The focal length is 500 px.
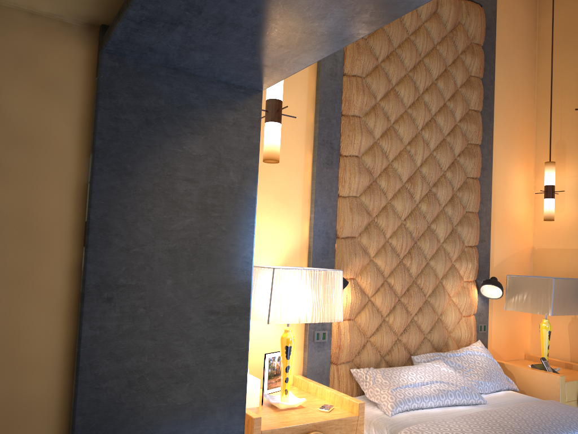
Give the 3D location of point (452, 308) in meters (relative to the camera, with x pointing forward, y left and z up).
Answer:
(4.09, -1.34, -0.66)

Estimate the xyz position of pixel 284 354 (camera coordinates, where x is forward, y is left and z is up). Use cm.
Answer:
(289, 3, -73)

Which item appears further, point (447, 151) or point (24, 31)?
point (447, 151)

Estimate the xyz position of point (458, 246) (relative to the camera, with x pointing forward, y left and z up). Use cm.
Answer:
(412, -139, -15)

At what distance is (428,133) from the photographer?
3.98 m

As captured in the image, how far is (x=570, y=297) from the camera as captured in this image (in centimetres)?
404

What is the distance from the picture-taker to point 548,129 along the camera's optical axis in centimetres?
478

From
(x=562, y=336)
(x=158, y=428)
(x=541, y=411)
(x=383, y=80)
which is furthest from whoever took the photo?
(x=562, y=336)

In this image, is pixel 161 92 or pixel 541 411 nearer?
pixel 161 92

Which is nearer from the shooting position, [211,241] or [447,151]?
[211,241]

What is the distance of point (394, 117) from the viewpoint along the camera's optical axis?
3809mm

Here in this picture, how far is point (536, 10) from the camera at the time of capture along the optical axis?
195 inches

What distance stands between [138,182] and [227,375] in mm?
742

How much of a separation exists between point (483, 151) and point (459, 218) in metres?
0.70

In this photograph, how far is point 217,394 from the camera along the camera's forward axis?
1.76 m

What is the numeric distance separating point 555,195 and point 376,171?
209 cm

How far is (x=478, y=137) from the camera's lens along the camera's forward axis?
4.31 meters

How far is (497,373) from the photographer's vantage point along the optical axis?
3848 mm

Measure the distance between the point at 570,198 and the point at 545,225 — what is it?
337mm

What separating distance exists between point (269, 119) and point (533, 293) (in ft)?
9.15

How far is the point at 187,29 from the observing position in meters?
1.39

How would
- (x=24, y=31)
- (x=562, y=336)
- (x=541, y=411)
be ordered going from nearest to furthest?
(x=24, y=31) < (x=541, y=411) < (x=562, y=336)

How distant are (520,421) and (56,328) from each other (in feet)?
8.43
